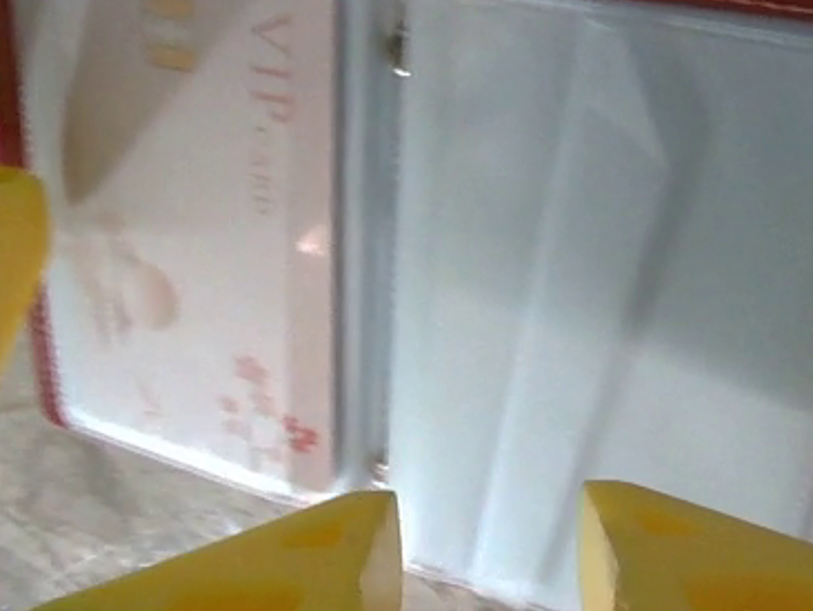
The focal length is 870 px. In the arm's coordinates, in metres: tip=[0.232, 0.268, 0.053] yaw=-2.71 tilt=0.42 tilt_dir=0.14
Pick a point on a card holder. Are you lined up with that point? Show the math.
Card holder: at (480, 225)
Where the gripper would land: (581, 377)
Offset right in the image ≈ -0.014 m
Offset up in the image ≈ 0.022 m
Image right, in the arm's axes = (cos(yaw), sin(yaw)) = (cos(-2.71), sin(-2.71)) = (-0.908, -0.418)
Image up, in the arm's axes = (-sin(yaw), cos(yaw)) = (0.418, -0.908)
Move = offset right × image right + offset up × image up = -0.014 × (-0.908, -0.418) + 0.022 × (0.418, -0.908) = (0.022, -0.014) m
Goal = tip + move = (0.232, 0.268) + (0.022, -0.014) = (0.254, 0.254) m
Length of the move = √(0.022² + (-0.014)²) = 0.026 m
Lined up (within 0.02 m)? 0.026 ≥ 0.02, so no
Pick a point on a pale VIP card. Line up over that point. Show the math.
Pale VIP card: at (183, 103)
Where the gripper would land: (581, 377)
Offset right in the image ≈ -0.061 m
Offset up in the image ≈ 0.037 m
Image right, in the arm's axes = (cos(yaw), sin(yaw)) = (cos(-2.71), sin(-2.71)) = (-0.908, -0.418)
Image up, in the arm's axes = (-sin(yaw), cos(yaw)) = (0.418, -0.908)
Move = offset right × image right + offset up × image up = -0.061 × (-0.908, -0.418) + 0.037 × (0.418, -0.908) = (0.071, -0.008) m
Goal = tip + move = (0.232, 0.268) + (0.071, -0.008) = (0.303, 0.260) m
Length of the move = √(0.071² + (-0.008)²) = 0.071 m
Lined up before the move (within 0.02 m)? 0.071 ≥ 0.02, so no
